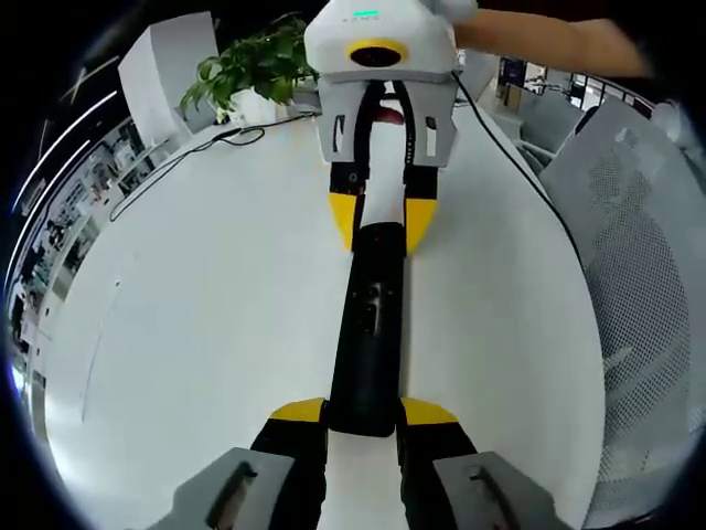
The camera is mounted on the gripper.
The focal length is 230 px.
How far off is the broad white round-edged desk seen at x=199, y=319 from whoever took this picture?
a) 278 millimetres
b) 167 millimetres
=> b
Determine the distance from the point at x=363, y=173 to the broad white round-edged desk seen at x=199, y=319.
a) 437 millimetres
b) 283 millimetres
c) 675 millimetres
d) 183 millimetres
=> d
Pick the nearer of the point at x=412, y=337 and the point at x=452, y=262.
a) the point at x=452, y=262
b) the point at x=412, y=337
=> b
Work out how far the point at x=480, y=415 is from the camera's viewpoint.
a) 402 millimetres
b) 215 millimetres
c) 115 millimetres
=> c
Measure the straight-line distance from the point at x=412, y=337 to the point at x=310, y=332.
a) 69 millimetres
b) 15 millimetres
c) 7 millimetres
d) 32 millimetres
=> a
